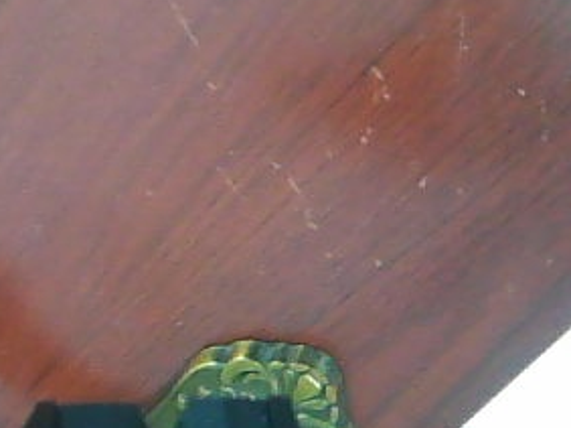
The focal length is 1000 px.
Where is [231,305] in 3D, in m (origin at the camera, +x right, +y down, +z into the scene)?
(-0.013, 0.023, 0.252)

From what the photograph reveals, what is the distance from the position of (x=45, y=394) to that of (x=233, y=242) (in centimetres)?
6.1

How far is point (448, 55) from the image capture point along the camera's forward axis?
0.22 m

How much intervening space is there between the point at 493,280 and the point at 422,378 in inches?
1.16

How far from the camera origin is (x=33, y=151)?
23.0 centimetres

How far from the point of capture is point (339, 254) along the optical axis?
0.24 m

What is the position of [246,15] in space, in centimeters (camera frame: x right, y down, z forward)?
(-0.8, -4.2, 21.1)

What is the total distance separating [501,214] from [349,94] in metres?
0.04

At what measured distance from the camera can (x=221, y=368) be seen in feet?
0.80

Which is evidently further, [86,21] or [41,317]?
[41,317]

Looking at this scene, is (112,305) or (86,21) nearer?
(86,21)

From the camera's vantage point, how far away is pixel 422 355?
9.40 inches

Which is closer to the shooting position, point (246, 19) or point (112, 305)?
point (246, 19)

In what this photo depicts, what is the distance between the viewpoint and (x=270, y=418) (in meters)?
0.10

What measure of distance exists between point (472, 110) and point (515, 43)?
1.6 cm

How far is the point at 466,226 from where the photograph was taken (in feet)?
0.75

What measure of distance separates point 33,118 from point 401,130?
0.272 feet

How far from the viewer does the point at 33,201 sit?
0.779 ft

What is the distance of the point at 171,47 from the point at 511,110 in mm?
73

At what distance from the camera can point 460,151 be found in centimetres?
22.4

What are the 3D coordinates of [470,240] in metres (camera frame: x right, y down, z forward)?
(0.040, 0.006, 0.229)
